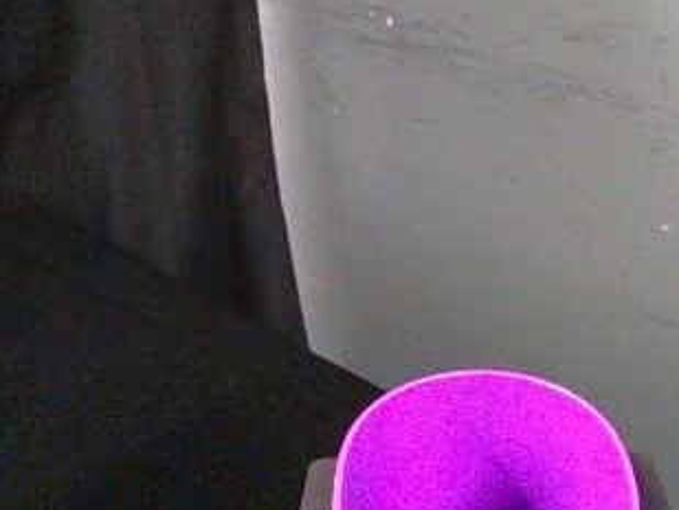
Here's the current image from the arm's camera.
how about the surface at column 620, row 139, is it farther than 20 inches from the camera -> yes
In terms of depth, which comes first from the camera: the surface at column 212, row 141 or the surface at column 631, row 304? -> the surface at column 631, row 304
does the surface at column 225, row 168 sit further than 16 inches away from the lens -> yes
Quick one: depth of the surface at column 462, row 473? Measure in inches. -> 6.7 inches
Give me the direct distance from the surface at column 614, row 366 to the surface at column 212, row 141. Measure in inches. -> 19.4 inches
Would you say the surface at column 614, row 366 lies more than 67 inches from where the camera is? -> no
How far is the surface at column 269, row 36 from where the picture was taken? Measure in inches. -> 40.0 inches
